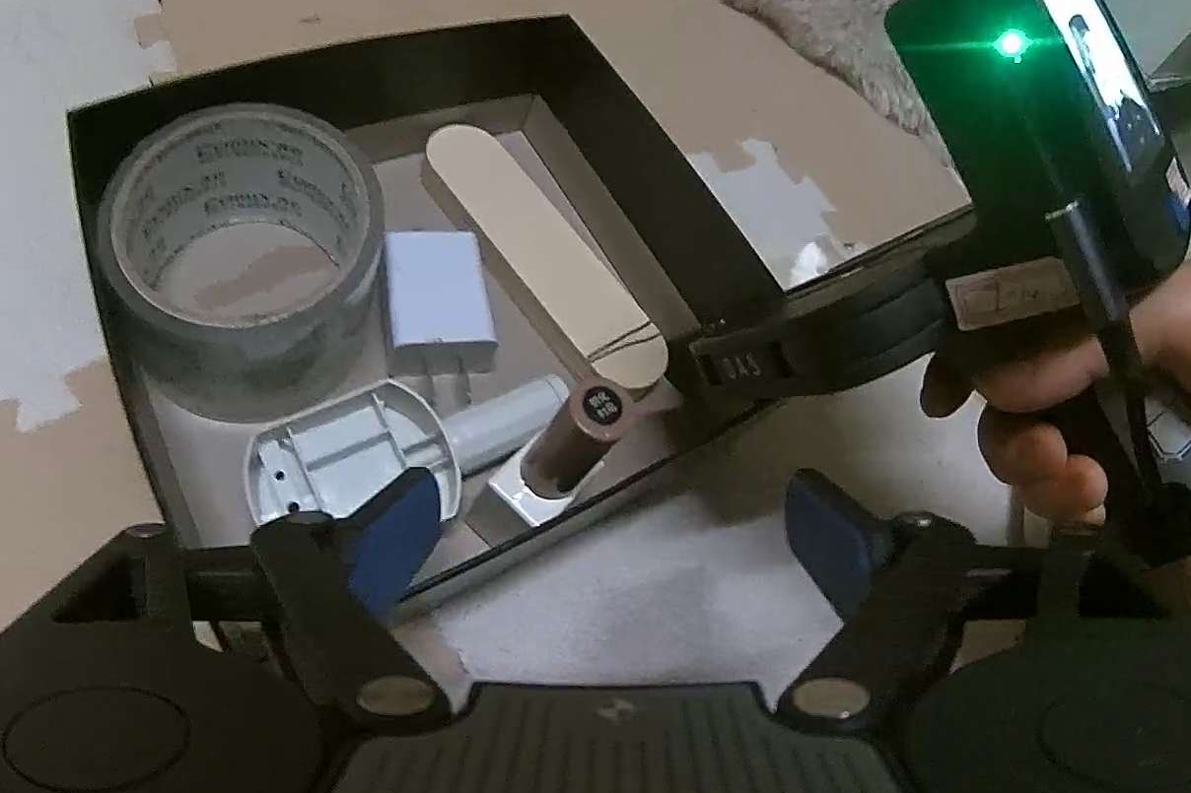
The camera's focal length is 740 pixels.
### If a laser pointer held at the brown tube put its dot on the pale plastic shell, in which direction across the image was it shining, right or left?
left

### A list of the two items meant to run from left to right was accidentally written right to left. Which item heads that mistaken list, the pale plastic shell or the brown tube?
the brown tube

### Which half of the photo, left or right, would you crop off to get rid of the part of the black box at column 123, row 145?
left

